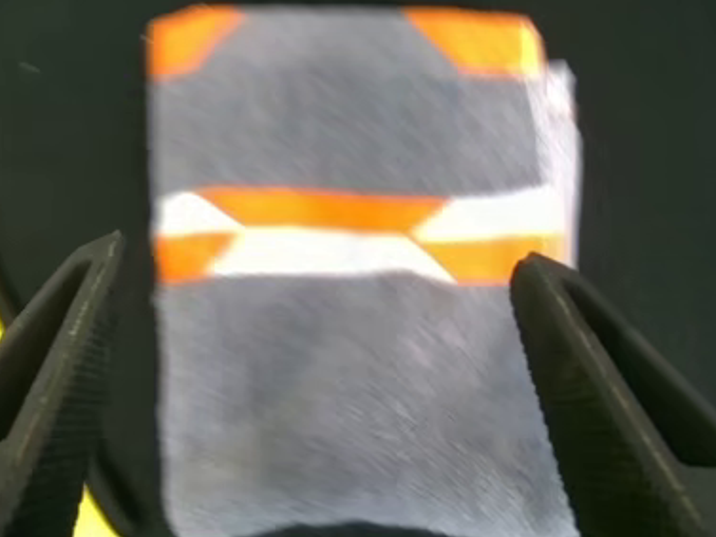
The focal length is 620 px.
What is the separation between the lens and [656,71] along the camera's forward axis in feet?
1.001

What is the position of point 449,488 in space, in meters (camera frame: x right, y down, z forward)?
(0.034, 0.085, 0.241)

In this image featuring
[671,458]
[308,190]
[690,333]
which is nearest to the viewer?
[671,458]

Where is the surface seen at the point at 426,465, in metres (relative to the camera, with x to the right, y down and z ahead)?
(0.025, 0.076, 0.240)

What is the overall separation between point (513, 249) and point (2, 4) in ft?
0.750

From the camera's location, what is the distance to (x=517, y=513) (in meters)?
0.246

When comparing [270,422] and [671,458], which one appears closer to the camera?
[671,458]

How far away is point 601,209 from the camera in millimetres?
286

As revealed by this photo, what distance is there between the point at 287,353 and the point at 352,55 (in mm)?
110

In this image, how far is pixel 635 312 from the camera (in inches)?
11.04

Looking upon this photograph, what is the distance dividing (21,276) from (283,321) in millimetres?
107

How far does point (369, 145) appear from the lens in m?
0.221

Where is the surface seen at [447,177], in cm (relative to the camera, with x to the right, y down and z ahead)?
(3.0, -3.2, 22.6)

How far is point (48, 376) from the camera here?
7.9 cm

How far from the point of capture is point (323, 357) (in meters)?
0.226

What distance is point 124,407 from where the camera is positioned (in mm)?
227

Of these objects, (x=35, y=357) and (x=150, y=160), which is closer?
(x=35, y=357)

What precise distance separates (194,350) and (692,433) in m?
0.173

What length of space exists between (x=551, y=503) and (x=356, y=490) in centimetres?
7.8

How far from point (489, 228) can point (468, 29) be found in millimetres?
73

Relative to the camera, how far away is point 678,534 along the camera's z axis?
0.074 m

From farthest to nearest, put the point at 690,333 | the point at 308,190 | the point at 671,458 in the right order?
the point at 690,333
the point at 308,190
the point at 671,458

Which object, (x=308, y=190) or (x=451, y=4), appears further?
(x=451, y=4)
